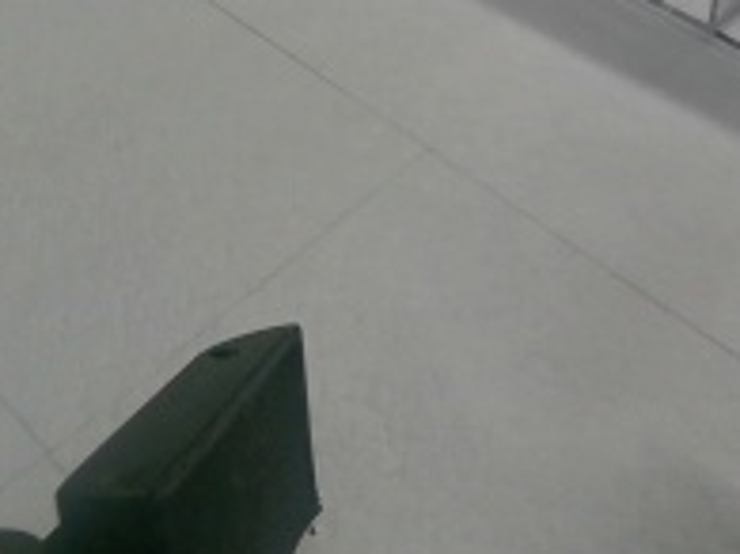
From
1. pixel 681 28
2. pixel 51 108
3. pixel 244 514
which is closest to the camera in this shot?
pixel 244 514

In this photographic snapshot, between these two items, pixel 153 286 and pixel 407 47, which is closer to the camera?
pixel 153 286

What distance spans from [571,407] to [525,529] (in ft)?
0.08

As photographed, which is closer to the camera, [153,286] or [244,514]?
[244,514]

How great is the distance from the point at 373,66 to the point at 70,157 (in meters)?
0.07

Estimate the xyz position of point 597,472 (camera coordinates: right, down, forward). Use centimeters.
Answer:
(3.8, 3.3, 13.1)

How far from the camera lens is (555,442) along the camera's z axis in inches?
5.36

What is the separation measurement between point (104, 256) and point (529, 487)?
101 millimetres

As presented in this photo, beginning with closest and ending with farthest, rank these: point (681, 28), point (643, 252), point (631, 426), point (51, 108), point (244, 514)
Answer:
point (244, 514), point (631, 426), point (643, 252), point (681, 28), point (51, 108)

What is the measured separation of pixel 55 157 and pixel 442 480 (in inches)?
4.71

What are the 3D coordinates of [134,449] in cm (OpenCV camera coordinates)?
(-1.9, 1.5, 7.3)

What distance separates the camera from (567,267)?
157mm

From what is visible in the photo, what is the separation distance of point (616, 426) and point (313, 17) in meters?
0.13

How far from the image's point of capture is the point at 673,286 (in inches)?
5.87

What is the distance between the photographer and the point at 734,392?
0.441 ft

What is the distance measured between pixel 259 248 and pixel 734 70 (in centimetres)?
11.2

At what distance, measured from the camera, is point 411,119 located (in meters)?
0.19

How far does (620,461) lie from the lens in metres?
0.13

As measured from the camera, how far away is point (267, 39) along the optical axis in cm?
21.3

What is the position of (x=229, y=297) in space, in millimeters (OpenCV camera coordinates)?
(-26, 4, 169)

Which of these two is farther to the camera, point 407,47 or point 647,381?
point 407,47

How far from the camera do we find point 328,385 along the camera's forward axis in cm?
15.2

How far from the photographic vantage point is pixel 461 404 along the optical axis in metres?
0.14
